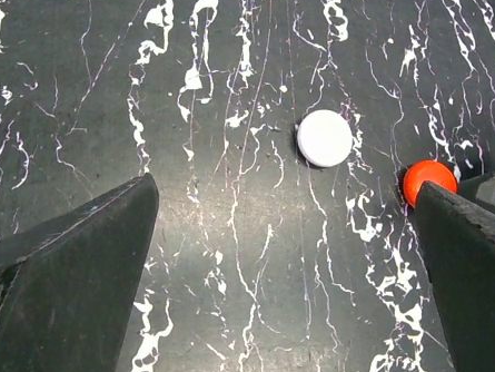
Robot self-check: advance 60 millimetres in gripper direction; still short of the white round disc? Yep
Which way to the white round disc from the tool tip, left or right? right
